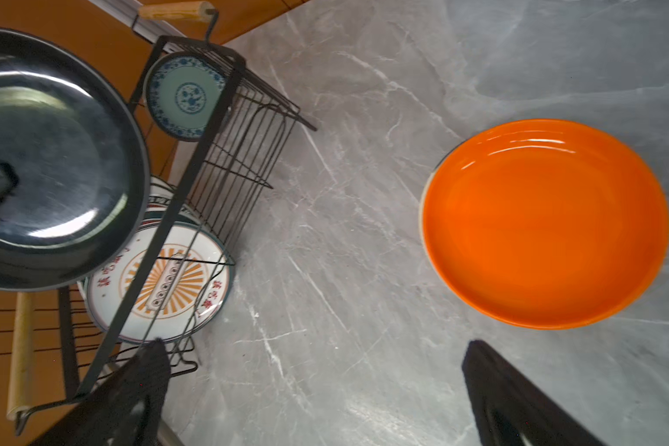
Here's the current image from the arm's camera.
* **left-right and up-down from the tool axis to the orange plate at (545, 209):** 7.3 inches to the right, 1.3 inches down
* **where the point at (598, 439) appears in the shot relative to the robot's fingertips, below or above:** below
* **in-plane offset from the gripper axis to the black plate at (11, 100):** 7.4 inches to the left, 2.1 inches up
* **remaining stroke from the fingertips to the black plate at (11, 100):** 4.9 inches
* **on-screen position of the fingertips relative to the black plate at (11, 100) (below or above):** below
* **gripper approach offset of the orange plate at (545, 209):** 5.6 inches
